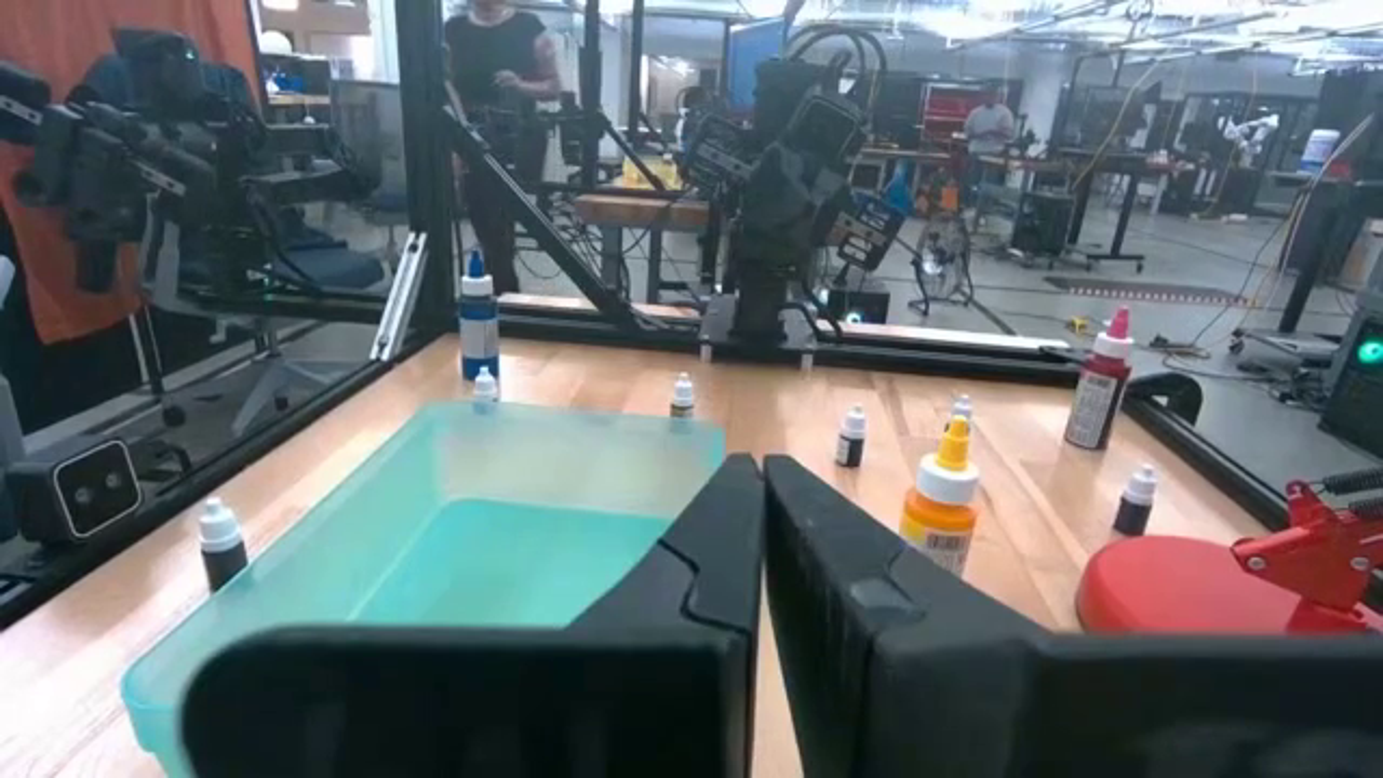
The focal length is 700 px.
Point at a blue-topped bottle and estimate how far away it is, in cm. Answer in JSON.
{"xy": [478, 310], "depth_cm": 63.1}
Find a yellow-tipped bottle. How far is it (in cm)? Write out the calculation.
Position in the image: (938, 515)
Opposite edges: (916, 483), (972, 498)
Span in the image = sqrt((972 - 916)**2 + (498 - 483)**2) = 58 px
Physical span ~ 2.6 cm
Depth = focal length * physical span / span in the image = 700 * 2.6 / 58 = 31.4 cm
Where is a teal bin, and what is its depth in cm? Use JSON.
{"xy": [502, 511], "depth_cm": 44.8}
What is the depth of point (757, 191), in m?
0.560
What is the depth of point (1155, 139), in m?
4.244
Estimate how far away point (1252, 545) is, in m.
0.332
